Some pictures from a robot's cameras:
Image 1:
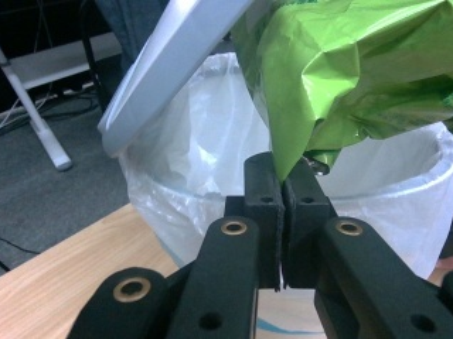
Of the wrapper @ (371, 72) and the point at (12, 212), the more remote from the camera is the point at (12, 212).
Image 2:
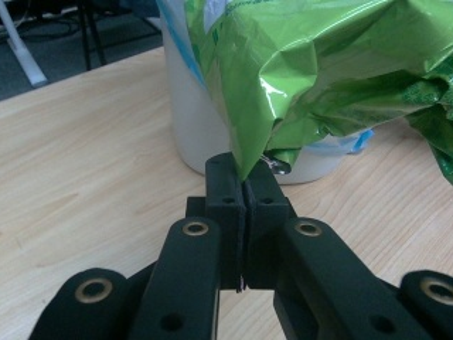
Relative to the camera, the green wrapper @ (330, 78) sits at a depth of 9.5 centimetres.
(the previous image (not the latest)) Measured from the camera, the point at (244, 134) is 30.0 centimetres away.
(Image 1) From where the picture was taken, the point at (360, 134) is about 11.5 centimetres away.
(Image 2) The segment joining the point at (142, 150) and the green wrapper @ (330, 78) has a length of 26.8 centimetres.
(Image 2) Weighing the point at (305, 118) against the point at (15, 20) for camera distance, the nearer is the point at (305, 118).
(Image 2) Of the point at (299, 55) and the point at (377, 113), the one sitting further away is the point at (377, 113).
